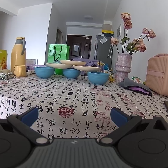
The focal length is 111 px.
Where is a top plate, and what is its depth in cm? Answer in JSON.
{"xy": [73, 62], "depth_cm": 74.6}
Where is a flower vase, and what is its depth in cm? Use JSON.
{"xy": [123, 67], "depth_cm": 81.9}
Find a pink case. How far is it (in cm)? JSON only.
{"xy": [164, 75], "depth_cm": 46.0}
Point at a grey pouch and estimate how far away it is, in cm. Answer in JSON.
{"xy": [135, 85], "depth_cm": 56.6}
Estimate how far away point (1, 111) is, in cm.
32.7
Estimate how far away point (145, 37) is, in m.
1.03
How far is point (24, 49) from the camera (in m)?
0.80
